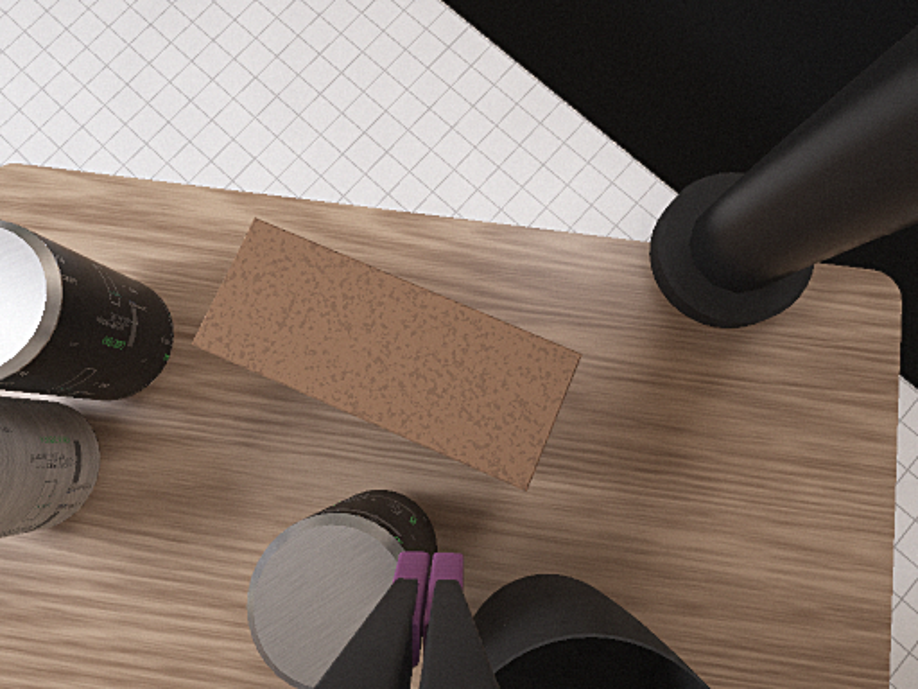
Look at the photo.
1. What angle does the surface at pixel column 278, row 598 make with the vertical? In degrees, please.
90 deg
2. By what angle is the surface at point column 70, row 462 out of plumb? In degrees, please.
0 deg
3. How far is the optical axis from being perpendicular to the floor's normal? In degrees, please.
81 deg
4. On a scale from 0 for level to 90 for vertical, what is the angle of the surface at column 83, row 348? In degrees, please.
90 deg
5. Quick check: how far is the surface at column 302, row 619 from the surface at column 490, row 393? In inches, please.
4.3 inches
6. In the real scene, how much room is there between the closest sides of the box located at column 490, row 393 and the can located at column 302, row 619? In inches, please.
1.3 inches
